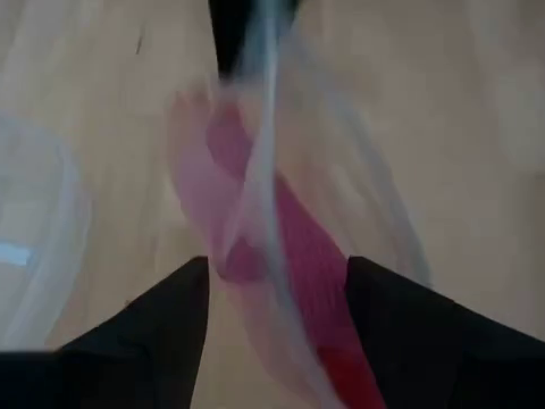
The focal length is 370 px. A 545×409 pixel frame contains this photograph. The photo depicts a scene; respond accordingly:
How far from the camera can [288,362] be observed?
231mm

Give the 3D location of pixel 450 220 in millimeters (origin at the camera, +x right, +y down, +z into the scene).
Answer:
(125, 12, 269)

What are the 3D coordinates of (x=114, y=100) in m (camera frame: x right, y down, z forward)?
(-0.139, -0.091, 0.314)

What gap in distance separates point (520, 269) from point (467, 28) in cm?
21.7

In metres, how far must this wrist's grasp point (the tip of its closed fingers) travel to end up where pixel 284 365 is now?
0.15

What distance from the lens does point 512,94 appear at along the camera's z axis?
31.1 centimetres

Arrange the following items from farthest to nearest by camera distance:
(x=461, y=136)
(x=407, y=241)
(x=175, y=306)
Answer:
(x=461, y=136) > (x=407, y=241) > (x=175, y=306)

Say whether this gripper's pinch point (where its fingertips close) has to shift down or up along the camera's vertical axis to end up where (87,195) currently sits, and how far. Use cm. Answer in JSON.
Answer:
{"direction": "up", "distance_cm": 2.7}

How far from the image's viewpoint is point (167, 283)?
0.272 ft

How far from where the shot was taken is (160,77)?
322 millimetres

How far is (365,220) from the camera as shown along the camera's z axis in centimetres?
26.9

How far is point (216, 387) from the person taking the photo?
8.90 inches

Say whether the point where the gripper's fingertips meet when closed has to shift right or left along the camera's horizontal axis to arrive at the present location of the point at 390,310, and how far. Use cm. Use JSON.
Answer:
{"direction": "right", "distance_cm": 2.3}

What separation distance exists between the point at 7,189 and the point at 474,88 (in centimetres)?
39.0

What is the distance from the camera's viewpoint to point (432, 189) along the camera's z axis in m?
0.28

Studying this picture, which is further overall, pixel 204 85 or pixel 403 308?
pixel 204 85

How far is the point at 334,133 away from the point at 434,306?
0.779ft

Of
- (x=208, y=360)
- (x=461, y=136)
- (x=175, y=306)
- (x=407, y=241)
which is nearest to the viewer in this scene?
(x=175, y=306)

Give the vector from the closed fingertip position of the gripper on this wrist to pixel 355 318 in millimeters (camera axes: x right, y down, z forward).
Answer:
(20, 10, -10)

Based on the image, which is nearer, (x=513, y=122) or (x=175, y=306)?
(x=175, y=306)

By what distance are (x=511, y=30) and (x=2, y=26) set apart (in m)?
0.48

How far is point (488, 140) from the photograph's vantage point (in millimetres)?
294

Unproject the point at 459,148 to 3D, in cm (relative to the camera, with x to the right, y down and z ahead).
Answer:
(14.3, -4.3, 29.2)

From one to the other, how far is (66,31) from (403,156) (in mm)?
336

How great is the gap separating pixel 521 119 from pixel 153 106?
0.30 metres

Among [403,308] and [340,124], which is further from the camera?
[340,124]

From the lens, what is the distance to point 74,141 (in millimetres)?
298
